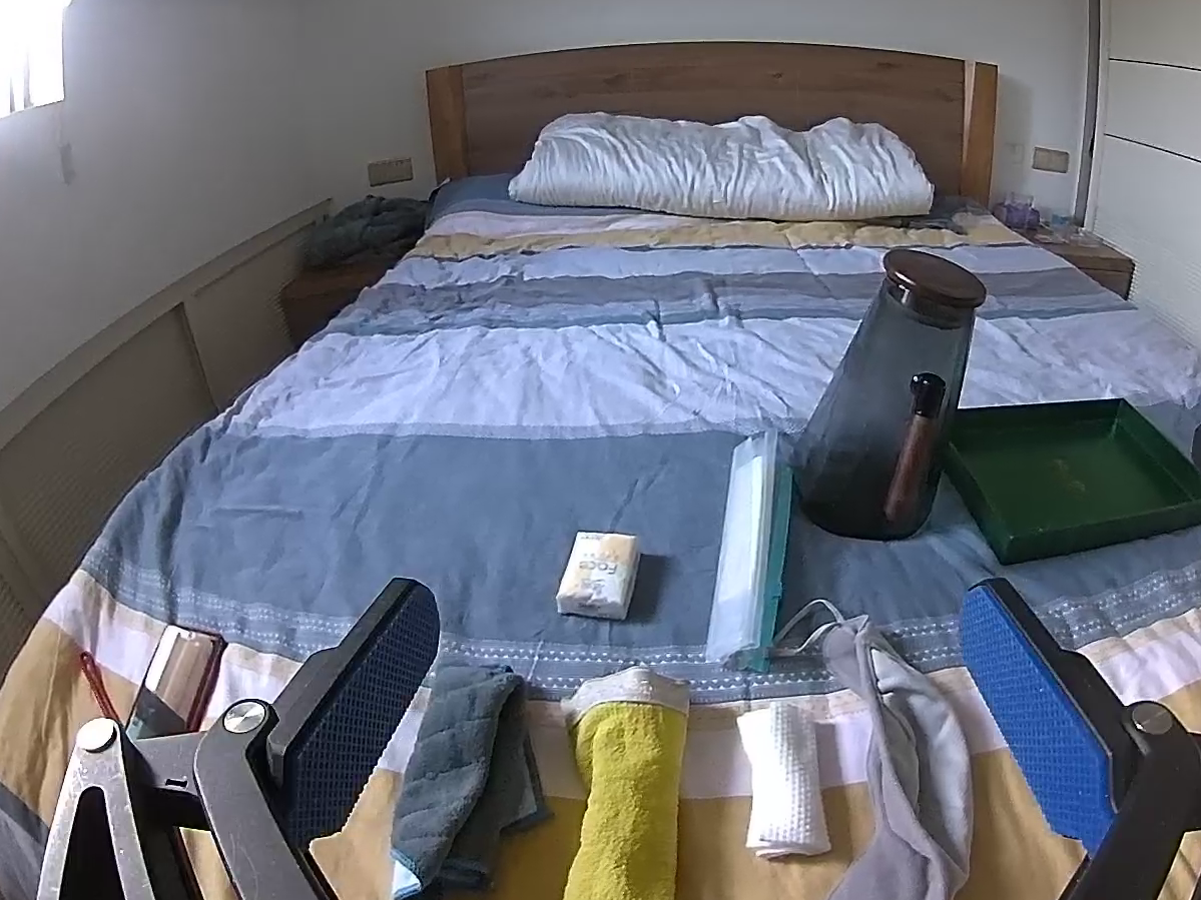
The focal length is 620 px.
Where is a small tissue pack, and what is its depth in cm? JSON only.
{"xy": [597, 572], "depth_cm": 44.7}
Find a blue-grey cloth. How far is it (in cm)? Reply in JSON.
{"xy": [465, 774], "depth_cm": 28.2}
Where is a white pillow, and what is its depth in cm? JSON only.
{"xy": [719, 180], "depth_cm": 141.5}
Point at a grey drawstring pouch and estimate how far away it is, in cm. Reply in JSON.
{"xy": [908, 774], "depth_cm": 29.4}
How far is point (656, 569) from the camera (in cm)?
48.4
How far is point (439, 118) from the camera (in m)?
1.658
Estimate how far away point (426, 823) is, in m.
0.249
